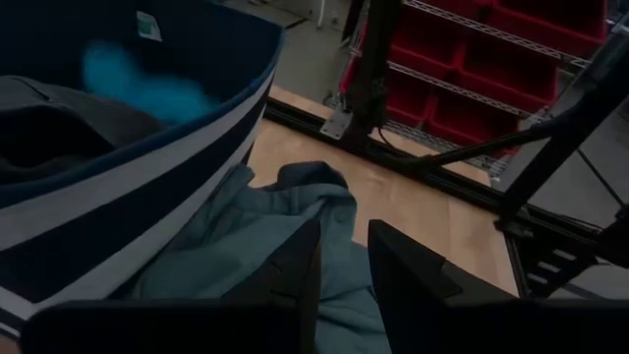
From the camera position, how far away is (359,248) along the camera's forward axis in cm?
38.8

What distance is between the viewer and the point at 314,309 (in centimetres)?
8.5

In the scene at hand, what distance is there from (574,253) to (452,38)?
1493 mm

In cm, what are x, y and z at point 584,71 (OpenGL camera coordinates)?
(141.5, 57.6, -166.5)

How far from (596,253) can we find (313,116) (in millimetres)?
694

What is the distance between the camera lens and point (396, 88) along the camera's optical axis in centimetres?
192.4

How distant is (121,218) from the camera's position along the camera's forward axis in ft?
0.709

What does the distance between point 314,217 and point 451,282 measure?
33.3 centimetres

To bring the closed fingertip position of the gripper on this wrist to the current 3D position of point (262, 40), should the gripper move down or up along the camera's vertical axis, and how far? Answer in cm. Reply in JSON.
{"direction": "up", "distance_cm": 20.7}

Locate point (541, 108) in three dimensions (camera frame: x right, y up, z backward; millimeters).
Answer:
(1271, 405, -1785)

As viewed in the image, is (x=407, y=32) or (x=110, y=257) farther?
(x=407, y=32)

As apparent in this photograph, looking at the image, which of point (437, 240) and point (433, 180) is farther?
point (433, 180)

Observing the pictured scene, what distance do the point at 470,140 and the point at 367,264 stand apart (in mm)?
1867

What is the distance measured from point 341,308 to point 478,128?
2000mm

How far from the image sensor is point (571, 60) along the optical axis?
1.654 meters

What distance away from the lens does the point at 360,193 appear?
623 mm

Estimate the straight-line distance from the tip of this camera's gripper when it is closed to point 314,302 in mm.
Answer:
29

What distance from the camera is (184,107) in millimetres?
463

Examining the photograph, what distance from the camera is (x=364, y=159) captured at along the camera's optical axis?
0.722m

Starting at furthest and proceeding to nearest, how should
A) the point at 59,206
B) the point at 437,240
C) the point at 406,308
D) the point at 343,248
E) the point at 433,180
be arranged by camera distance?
1. the point at 433,180
2. the point at 437,240
3. the point at 343,248
4. the point at 59,206
5. the point at 406,308

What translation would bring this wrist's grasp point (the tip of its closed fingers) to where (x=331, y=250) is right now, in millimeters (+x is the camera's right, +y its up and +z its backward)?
(6, -59, -245)

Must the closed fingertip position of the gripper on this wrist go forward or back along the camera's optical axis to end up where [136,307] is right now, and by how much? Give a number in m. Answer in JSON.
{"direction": "back", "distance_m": 0.075}

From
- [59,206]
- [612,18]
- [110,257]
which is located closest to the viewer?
[59,206]

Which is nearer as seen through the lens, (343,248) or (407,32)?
(343,248)

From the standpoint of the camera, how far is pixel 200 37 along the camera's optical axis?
1.479 ft

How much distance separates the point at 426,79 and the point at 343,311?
173.7 centimetres

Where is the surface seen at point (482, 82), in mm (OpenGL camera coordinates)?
(924, 548, -1767)
